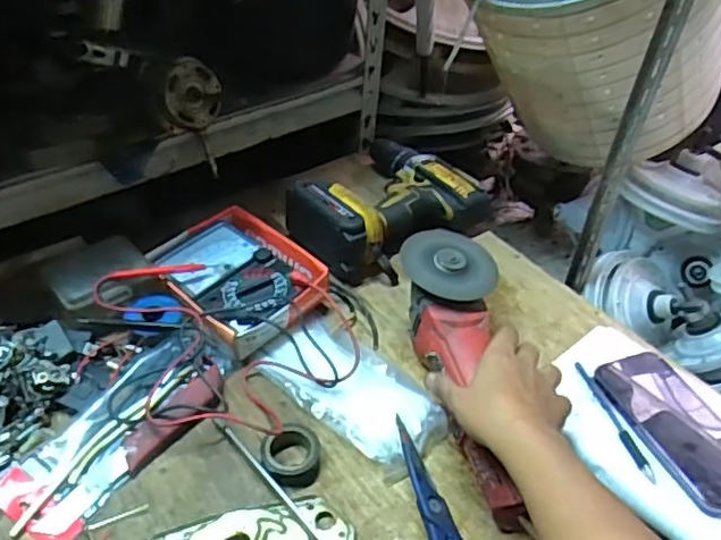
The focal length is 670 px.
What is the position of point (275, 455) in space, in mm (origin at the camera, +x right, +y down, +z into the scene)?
(-73, 159, 577)

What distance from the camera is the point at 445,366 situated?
1.982 ft

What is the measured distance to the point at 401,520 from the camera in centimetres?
54.7

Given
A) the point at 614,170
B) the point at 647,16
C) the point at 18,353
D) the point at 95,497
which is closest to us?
the point at 95,497

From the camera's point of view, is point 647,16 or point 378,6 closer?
point 647,16

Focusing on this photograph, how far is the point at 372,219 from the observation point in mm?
739

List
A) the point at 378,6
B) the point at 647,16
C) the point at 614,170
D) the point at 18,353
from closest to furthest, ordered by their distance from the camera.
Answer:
the point at 18,353
the point at 647,16
the point at 614,170
the point at 378,6

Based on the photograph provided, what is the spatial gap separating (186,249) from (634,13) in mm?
521

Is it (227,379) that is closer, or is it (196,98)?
(227,379)

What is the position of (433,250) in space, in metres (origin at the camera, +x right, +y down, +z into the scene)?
(0.071, -0.019, 0.660)

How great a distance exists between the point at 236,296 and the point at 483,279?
0.243 m

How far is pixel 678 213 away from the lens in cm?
87.0

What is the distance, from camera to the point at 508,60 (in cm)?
79.2

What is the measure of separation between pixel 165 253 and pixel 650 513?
52.4 cm

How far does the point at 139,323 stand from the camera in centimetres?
65.8

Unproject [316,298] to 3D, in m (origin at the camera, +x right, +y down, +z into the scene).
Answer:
(-0.044, 0.029, 0.677)

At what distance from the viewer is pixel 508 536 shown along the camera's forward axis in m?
0.543

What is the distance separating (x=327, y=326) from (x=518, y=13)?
1.243 ft

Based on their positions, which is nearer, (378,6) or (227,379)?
(227,379)

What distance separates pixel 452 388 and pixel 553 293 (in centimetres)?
27.6

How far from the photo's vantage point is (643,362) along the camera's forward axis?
66.8cm

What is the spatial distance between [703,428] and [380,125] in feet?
2.108

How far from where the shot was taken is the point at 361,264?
2.461 ft
